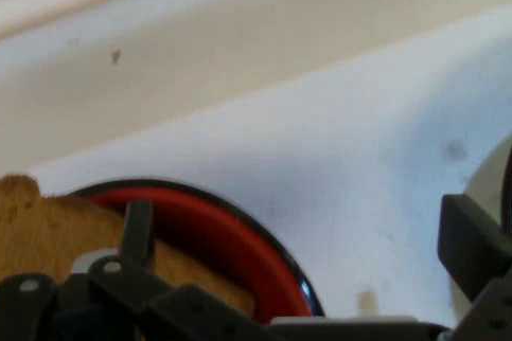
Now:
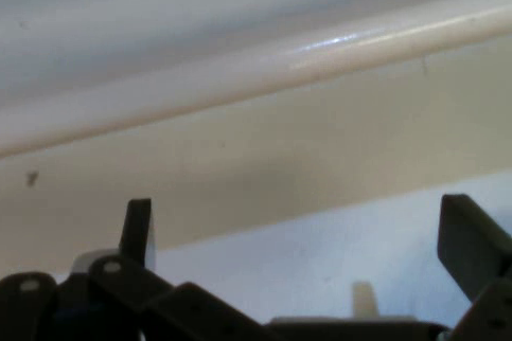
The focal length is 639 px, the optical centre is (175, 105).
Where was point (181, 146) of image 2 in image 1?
[236, 15]
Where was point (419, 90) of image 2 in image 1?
out of view
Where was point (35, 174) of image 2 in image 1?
[118, 52]
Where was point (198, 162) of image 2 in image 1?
[251, 26]
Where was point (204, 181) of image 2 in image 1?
[257, 41]
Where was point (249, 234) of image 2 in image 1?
[300, 78]
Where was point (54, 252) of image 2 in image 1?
[139, 110]
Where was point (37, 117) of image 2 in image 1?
out of view
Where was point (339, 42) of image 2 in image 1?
out of view
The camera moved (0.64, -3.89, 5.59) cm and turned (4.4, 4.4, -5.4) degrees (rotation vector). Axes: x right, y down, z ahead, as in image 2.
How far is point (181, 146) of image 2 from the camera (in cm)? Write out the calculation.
Same point in image 1: (236, 15)
Lens distortion: small
Without the rotation = (236, 15) rotated by (-4.4, -4.4, 5.4) degrees = (192, 69)
Shift in y = 69 - 146 = -77 px
Pixels from centre = 69 - 105 = -36 px
Depth = (focal length * move down - pixels from centre * move ahead) / shift = (639 * (-3.89) - (-36) * 5.59) / (-77) = (-2485.71 - (-201.24)) / (-77) = -2284.47 / (-77) = 29.7 cm
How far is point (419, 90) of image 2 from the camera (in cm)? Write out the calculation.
Same point in image 1: out of view, so can't triangulate
Depth by eye: about 29.4 cm
